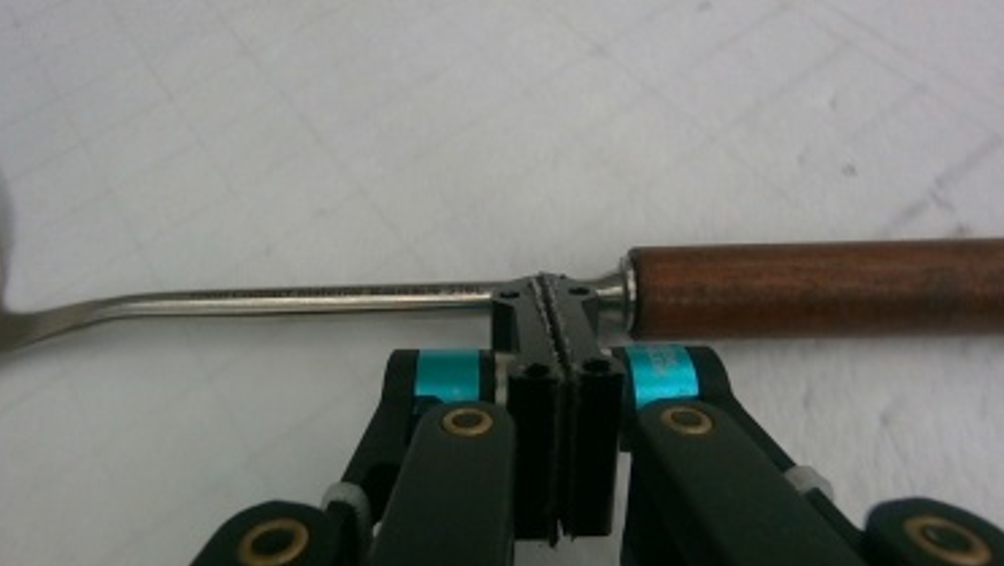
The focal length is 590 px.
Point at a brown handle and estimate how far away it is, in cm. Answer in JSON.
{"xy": [918, 285], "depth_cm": 10.5}
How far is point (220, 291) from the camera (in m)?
0.12
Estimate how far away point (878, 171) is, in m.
0.13
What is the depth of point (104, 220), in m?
0.14
